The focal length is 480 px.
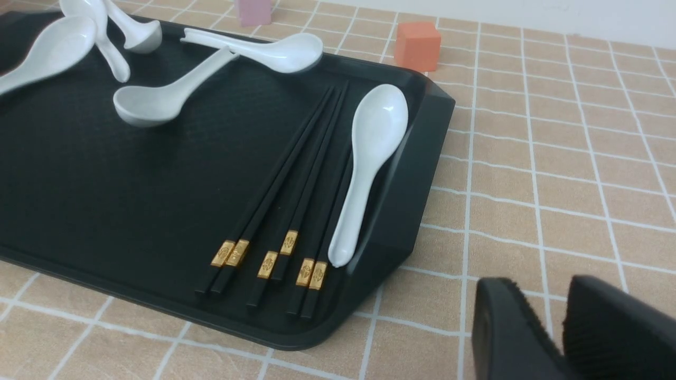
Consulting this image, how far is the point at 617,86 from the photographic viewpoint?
1.553 ft

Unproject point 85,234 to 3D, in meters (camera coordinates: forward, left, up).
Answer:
(0.301, 0.158, -0.025)

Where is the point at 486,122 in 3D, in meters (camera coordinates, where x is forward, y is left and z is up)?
(0.417, -0.129, 0.063)

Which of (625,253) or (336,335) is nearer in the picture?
(336,335)

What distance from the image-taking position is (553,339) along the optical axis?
11.8 centimetres

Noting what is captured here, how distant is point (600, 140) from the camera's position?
40.6 cm

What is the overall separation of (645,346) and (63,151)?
37.7 centimetres

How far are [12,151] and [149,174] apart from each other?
4.13 inches

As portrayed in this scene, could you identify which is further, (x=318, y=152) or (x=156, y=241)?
(x=318, y=152)

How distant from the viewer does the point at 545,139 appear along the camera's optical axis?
1.323 feet

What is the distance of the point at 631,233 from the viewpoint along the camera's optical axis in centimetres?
32.9

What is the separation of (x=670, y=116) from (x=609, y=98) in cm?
5.4

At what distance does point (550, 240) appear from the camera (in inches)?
12.62

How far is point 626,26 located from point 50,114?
1.922ft

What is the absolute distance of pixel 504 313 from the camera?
0.101m

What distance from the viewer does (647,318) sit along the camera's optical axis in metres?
0.097

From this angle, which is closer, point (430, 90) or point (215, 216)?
point (215, 216)

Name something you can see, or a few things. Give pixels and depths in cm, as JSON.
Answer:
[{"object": "spoon", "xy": [369, 158], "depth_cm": 35.7}]
